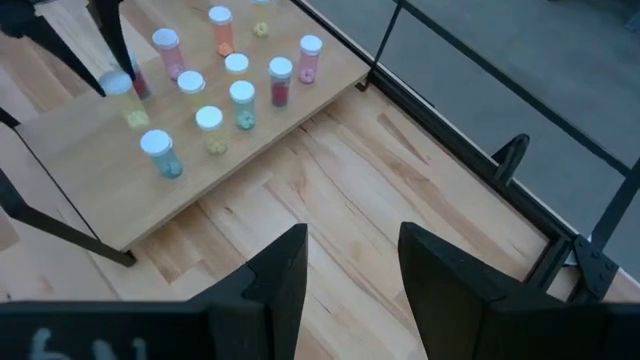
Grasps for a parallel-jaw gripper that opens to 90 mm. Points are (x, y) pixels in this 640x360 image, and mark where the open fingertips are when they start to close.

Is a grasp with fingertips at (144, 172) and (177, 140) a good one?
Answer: Yes

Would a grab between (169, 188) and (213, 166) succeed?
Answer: No

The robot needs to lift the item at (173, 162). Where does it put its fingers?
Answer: [[140, 167], [186, 147]]

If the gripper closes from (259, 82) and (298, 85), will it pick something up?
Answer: Yes

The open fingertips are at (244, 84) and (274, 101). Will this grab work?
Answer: No

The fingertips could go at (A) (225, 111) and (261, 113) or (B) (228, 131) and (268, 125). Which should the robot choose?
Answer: A

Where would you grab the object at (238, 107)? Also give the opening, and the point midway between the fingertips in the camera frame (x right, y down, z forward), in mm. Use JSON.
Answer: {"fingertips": [[223, 108], [264, 106]], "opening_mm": 46, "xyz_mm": [-95, -84, 379]}

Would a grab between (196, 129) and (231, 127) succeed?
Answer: Yes

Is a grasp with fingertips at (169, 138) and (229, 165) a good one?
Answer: No

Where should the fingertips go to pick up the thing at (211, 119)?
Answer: [[192, 137], [235, 129]]

